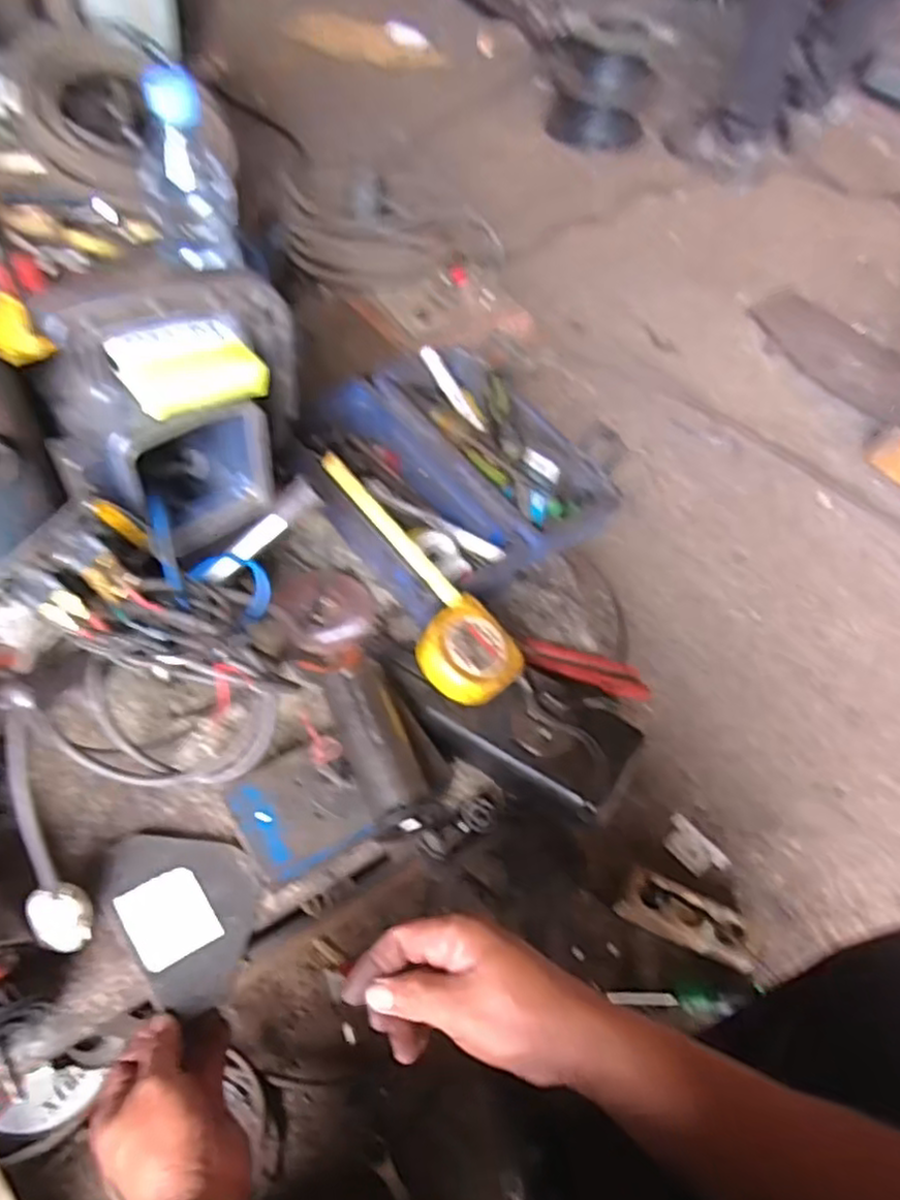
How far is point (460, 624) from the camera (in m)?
0.59
